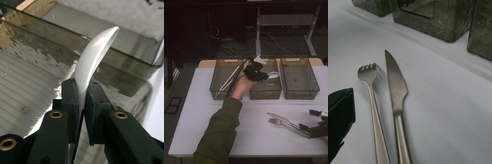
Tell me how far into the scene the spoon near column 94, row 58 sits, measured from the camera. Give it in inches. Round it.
4 in
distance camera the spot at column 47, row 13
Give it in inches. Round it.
13 in
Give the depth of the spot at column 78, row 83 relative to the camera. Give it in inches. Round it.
4 in
